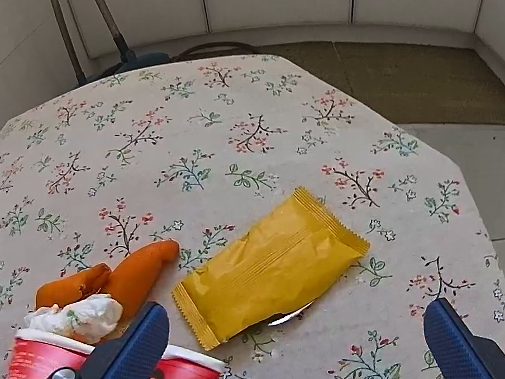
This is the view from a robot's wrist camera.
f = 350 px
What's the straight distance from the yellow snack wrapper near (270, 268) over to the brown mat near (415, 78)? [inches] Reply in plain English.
Roughly 30.1 in.
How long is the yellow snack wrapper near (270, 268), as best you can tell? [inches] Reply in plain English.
Approximately 4.9 in.
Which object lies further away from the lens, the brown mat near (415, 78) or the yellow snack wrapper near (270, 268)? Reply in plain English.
That's the brown mat.
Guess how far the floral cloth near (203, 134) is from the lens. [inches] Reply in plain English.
12.1 in.
